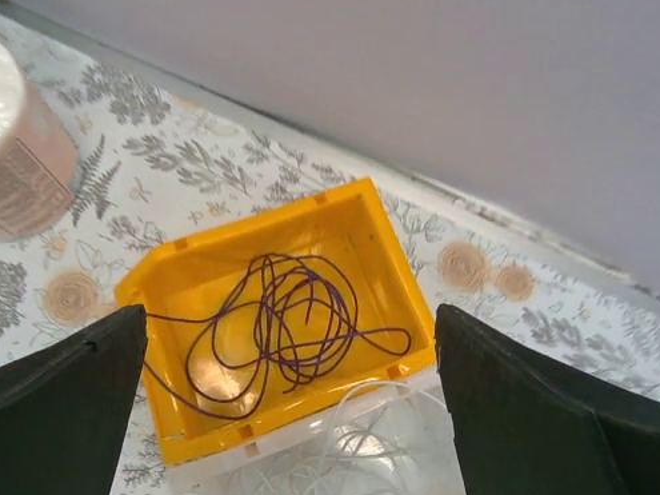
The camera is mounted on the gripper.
### How far is the spot at pixel (163,368) from me, looking through this camera? Measure in centimeters. Leave out the unit.
31.6

### how far is the spot at pixel (268,388) from the spot at pixel (550,235) in real life
Measure in centimeters. Leave out the unit.
25.3

### how far behind the spot at pixel (475,24), depth-wise, is the spot at pixel (100,220)? Measure in centimeters. Leave out the unit.
10.1

### between the spot at pixel (550,235) and the spot at pixel (268,388) which is further from camera
spot at pixel (550,235)

### how far away is the spot at pixel (540,494) from the camera in this shot
Measure in centimeters. Leave out the unit.
8.8

